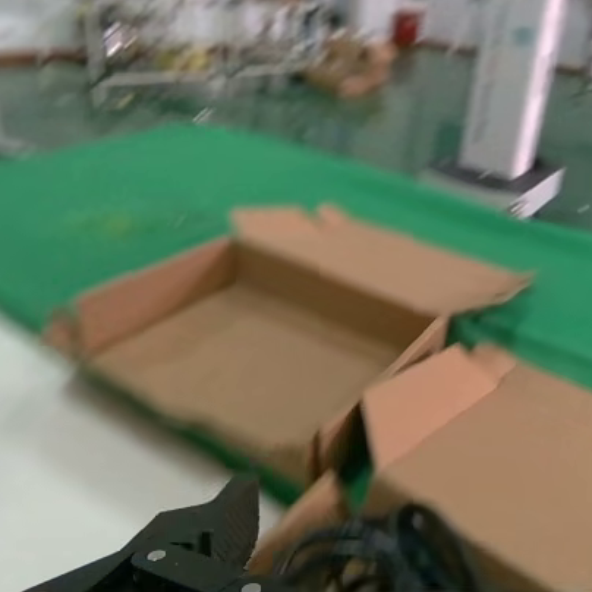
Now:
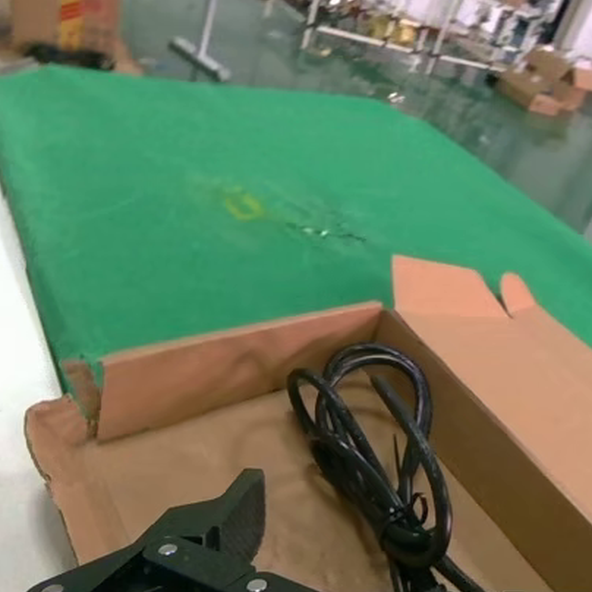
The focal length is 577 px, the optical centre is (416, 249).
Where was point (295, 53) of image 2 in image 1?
[91, 114]
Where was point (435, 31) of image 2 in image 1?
[228, 49]
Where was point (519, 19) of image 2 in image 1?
[304, 14]
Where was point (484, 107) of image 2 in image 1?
[301, 106]
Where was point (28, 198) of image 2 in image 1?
out of view
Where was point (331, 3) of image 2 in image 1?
[109, 54]
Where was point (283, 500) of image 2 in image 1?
[209, 351]
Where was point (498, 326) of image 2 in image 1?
[323, 237]
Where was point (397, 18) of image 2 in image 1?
[185, 47]
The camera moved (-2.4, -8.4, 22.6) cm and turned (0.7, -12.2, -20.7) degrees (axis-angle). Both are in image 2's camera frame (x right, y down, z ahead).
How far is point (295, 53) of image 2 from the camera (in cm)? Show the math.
Match in image 1: (91, 114)
Lens distortion: small
With the camera's turn undone = (91, 114) rotated by (-0.7, 12.2, 20.7) degrees = (295, 55)
Parallax in y = 55 − 53 = 2 px, too small to triangulate
Depth by eye ≈ 392.3 cm
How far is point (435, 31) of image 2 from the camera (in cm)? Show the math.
Match in image 1: (228, 49)
Lens distortion: small
With the camera's turn undone = (228, 49) rotated by (-0.7, 12.2, 20.7) degrees = (432, 33)
Parallax in x = 432 − 435 = -3 px, too small to triangulate
Depth by eye ≈ 503.1 cm
